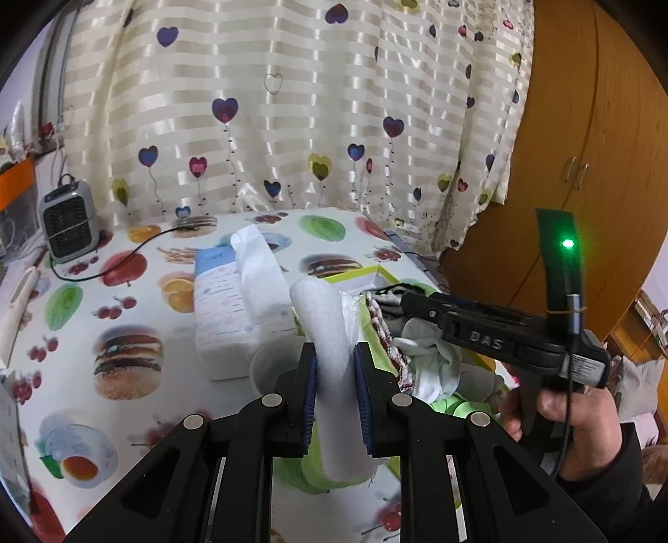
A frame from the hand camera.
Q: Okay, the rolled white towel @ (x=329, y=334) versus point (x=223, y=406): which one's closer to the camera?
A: The rolled white towel @ (x=329, y=334).
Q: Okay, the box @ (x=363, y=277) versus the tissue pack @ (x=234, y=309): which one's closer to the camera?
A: The tissue pack.
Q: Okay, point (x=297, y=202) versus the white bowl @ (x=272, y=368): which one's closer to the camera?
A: The white bowl @ (x=272, y=368).
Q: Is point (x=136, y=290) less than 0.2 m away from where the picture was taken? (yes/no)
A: No.
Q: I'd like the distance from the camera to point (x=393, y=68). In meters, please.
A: About 0.502 m.
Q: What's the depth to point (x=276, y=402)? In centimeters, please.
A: About 7.8 cm.
